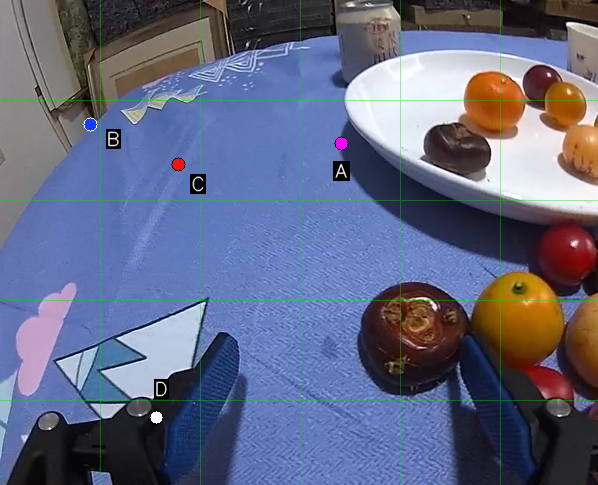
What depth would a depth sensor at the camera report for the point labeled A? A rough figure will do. 25 cm
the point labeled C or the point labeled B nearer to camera the point labeled C
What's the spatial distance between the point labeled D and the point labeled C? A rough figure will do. 25 cm
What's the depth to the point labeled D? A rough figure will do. 7 cm
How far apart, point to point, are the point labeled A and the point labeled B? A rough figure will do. 147 cm
